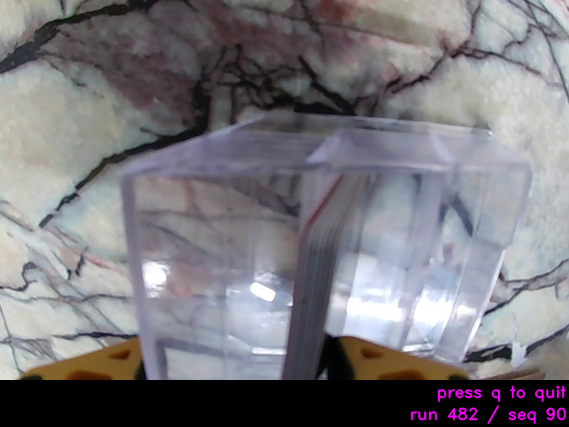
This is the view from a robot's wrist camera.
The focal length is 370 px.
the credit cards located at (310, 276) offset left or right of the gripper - 1.6 centimeters right.
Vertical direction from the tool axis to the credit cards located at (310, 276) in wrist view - Up.
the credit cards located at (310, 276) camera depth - 6.3 centimeters.
